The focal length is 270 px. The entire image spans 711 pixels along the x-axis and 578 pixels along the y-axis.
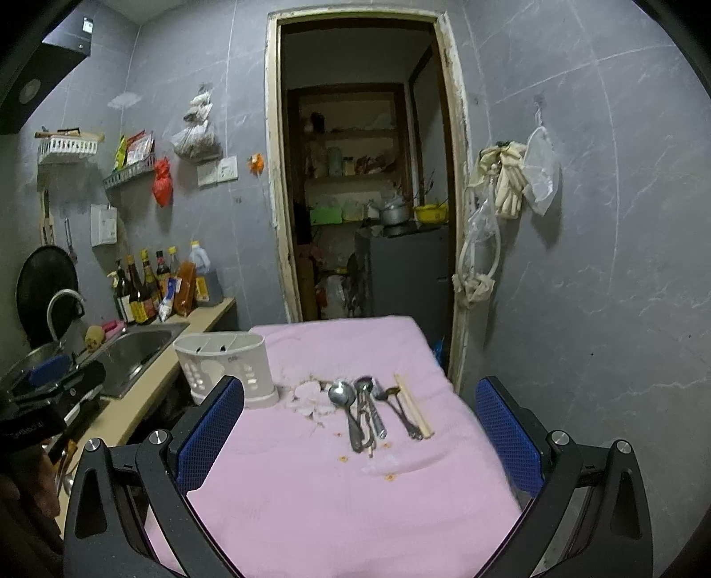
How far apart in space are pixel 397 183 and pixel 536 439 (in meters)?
2.316

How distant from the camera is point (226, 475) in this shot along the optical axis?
29.8cm

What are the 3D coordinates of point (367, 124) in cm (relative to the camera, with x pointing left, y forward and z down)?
(-8.5, 195.4, -147.0)

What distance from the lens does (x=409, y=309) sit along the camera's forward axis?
1.502 meters

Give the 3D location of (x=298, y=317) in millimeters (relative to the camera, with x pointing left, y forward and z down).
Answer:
(243, 1105, 72)

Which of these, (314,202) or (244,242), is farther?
(314,202)

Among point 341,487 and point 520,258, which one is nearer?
point 341,487

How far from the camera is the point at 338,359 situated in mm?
590

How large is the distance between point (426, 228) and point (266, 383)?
121.0 cm

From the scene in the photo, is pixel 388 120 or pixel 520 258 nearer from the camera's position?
pixel 520 258

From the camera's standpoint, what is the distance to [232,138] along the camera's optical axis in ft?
2.652

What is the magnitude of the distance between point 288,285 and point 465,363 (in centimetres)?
87.7

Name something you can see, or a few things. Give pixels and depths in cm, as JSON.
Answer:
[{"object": "fork", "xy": [400, 411], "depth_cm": 42.3}]

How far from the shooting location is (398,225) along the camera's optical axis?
159.7 cm

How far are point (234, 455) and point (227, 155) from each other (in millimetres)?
963

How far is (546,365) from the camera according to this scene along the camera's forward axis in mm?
701

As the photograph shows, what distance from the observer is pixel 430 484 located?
282mm

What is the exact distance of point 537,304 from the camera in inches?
29.50
